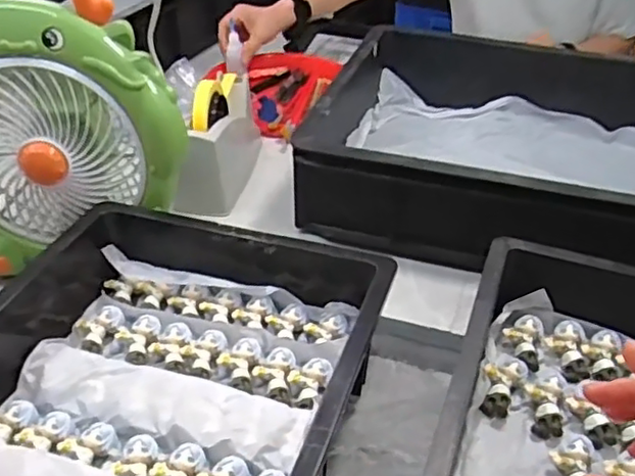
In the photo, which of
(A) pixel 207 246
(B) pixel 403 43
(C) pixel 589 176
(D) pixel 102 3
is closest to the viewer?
(D) pixel 102 3

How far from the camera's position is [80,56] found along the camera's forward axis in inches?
23.34

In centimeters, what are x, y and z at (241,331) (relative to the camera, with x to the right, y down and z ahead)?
(-7.1, 9.0, 59.1)

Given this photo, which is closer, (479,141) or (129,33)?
(129,33)

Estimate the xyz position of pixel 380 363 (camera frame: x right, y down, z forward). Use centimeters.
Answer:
(6.1, 12.3, 60.1)

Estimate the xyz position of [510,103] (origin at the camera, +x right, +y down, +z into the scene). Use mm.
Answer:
(274, -181, 935)

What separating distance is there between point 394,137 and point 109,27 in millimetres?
445

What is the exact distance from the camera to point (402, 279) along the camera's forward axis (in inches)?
27.75

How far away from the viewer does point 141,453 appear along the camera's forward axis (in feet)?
1.54

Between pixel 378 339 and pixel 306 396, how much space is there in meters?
0.13

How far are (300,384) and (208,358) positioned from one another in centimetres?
8.8

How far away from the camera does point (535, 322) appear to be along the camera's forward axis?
603mm

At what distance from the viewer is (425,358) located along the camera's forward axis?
24.53 inches

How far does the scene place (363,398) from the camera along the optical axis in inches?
22.08

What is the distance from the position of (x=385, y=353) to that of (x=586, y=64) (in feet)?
1.62

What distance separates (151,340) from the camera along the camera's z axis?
58.0 cm

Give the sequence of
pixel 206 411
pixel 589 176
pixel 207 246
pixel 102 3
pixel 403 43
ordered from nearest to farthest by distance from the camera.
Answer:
pixel 206 411 → pixel 102 3 → pixel 207 246 → pixel 589 176 → pixel 403 43

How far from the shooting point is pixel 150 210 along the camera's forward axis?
0.65 meters

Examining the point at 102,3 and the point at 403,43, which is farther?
the point at 403,43

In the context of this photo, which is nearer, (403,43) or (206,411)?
(206,411)

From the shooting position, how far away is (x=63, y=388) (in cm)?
52.3

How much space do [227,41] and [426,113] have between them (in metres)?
0.32

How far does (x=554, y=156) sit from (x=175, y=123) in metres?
0.51
